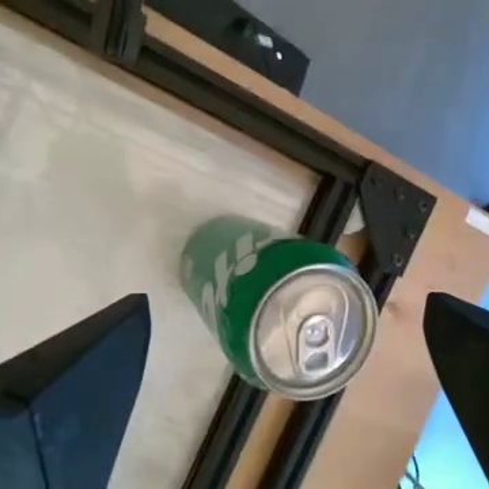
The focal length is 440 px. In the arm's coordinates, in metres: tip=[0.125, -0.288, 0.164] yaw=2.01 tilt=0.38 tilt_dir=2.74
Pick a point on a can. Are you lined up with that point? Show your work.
Can: pixel (280, 294)
Where the gripper would land: (217, 263)
Error right in the image ≈ 0.016 m
Error up in the image ≈ -0.006 m
Image right, in the arm's axes = (cos(yaw), sin(yaw)) = (cos(2.01), sin(2.01)) = (-0.425, 0.905)
Image up, in the arm's axes = (-sin(yaw), cos(yaw)) = (-0.905, -0.425)
Move = error right × image right + error up × image up = 0.016 × (-0.425, 0.905) + (-0.006) × (-0.905, -0.425) = (-0.001, 0.017) m
Goal = tip + move = (0.125, -0.288) + (-0.001, 0.017) = (0.124, -0.271) m
Length of the move = √((-0.001)² + 0.017²) = 0.017 m
Lined up (within 0.02 m)? 0.017 < 0.02, so yes
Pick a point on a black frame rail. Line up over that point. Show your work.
Black frame rail: pixel (102, 25)
Where the gripper would land: (217, 263)
Error right in the image ≈ -0.047 m
Error up in the image ≈ 0.115 m
Image right, in the arm's axes = (cos(yaw), sin(yaw)) = (cos(2.01), sin(2.01)) = (-0.425, 0.905)
Image up, in the arm's axes = (-sin(yaw), cos(yaw)) = (-0.905, -0.425)
Move = error right × image right + error up × image up = -0.047 × (-0.425, 0.905) + 0.115 × (-0.905, -0.425) = (-0.084, -0.091) m
Goal = tip + move = (0.125, -0.288) + (-0.084, -0.091) = (0.041, -0.379) m
Length of the move = √((-0.084)² + (-0.091)²) = 0.124 m
Lined up before the move (within 0.02 m)? 0.124 ≥ 0.02, so no
